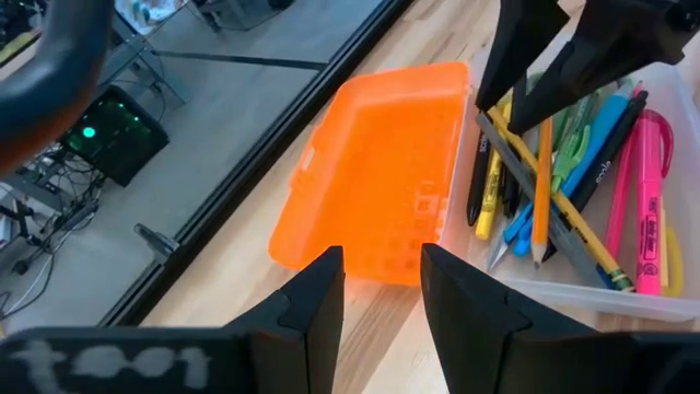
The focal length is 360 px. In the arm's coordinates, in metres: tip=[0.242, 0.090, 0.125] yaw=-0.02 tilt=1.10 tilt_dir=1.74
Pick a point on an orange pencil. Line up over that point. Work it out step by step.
Orange pencil: pixel (543, 180)
Going straight down, the gripper lands at: (454, 376)
Error right in the image ≈ 0.080 m
Error up in the image ≈ 0.099 m
Image right, in the arm's axes = (cos(yaw), sin(yaw)) = (cos(-0.02), sin(-0.02)) = (1.000, -0.020)
Image up, in the arm's axes = (-sin(yaw), cos(yaw)) = (0.020, 1.000)
Move = error right × image right + error up × image up = 0.080 × (1.000, -0.020) + 0.099 × (0.020, 1.000) = (0.082, 0.097) m
Target = tip + move = (0.242, 0.090) + (0.082, 0.097) = (0.324, 0.187) m
Length of the move = √(0.082² + 0.097²) = 0.127 m
Lined up to begin with (within 0.02 m)? 0.127 ≥ 0.02, so no
